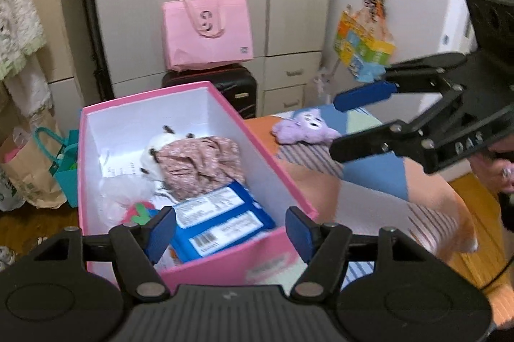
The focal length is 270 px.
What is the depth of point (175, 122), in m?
0.447
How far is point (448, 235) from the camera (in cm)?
30.7
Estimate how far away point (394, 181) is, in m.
0.402
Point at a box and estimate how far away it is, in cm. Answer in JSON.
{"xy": [117, 128], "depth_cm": 40.8}
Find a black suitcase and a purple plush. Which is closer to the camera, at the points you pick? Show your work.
Black suitcase: pixel (234, 81), depth: about 98.4 cm
Purple plush: pixel (308, 127), depth: about 46.5 cm
Compare the depths: 46.5 < 98.4
Closer to the camera: purple plush
